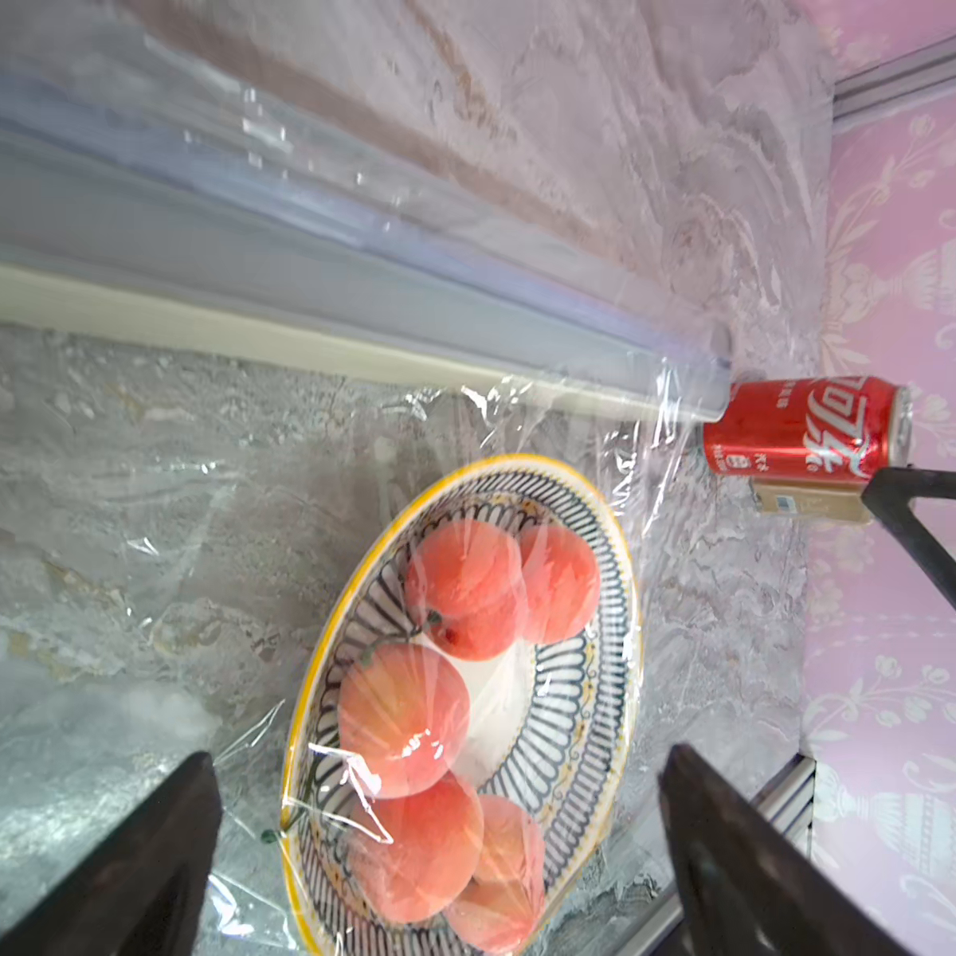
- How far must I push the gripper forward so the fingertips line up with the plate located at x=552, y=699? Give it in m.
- 0.143 metres.
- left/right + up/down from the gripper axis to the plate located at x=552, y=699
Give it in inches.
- To center the plate located at x=552, y=699 on the tool axis, the gripper moves 2.3 inches to the right and 5.7 inches down.
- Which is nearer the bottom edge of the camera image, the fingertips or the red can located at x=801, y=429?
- The fingertips are nearer the bottom of the camera image than the red can located at x=801, y=429.
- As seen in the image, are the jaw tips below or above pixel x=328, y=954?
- The jaw tips appear above pixel x=328, y=954 in the image.
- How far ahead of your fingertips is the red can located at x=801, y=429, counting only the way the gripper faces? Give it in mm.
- Around 257 millimetres forward.
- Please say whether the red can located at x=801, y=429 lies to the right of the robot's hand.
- yes
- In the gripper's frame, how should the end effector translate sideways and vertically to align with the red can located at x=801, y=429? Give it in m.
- Shift 0.232 metres to the right and 0.047 metres down.
